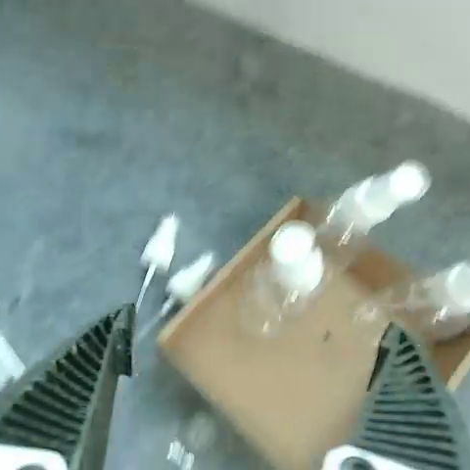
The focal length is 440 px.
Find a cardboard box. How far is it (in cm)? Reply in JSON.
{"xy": [290, 391], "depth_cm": 30.6}
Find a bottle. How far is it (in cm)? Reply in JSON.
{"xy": [436, 305], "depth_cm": 23.2}
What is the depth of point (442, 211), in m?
0.357
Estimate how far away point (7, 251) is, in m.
0.350
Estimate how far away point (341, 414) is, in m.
0.300
